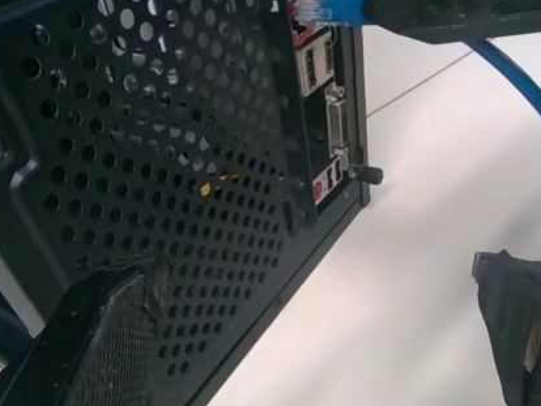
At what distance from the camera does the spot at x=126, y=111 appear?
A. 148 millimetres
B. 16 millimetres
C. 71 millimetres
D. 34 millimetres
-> A
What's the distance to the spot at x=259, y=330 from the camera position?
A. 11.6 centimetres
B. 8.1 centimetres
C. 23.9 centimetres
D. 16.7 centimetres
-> C
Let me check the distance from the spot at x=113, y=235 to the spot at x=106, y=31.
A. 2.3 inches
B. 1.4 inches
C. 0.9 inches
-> A
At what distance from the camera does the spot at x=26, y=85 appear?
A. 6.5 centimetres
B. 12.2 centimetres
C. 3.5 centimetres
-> B
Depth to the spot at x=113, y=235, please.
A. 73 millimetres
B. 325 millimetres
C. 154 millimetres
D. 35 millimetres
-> C
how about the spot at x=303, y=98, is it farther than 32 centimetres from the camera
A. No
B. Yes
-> A
